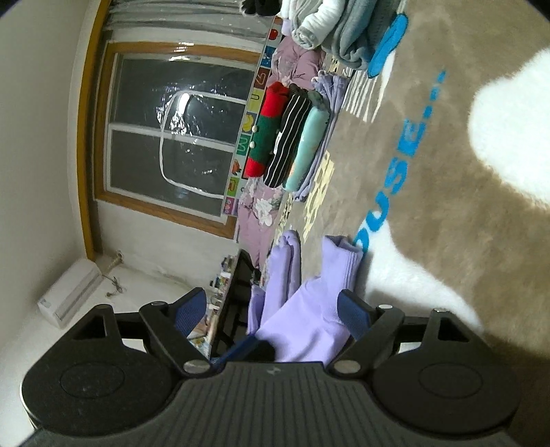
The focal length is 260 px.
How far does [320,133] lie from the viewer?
0.46 m

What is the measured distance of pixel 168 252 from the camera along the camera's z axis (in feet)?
8.17

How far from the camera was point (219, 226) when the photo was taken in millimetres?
2302

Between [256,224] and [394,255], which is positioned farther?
[256,224]

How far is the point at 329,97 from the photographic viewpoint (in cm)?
42.5

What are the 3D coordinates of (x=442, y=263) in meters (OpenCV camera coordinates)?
(0.074, 0.013, 0.092)

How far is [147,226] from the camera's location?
7.729 feet

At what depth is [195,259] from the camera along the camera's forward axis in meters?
2.49

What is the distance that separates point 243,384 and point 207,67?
212.4 cm

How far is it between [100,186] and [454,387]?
9.429 feet

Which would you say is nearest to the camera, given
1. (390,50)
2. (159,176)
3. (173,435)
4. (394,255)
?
(173,435)

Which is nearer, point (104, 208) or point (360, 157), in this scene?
point (360, 157)

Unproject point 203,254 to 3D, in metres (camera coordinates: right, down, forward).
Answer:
(-0.667, 0.220, 2.452)

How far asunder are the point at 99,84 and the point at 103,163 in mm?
798

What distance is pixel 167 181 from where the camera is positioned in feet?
6.98

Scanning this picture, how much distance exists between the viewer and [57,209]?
6.024 feet

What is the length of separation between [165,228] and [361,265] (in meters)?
2.43

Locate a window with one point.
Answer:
(171, 134)
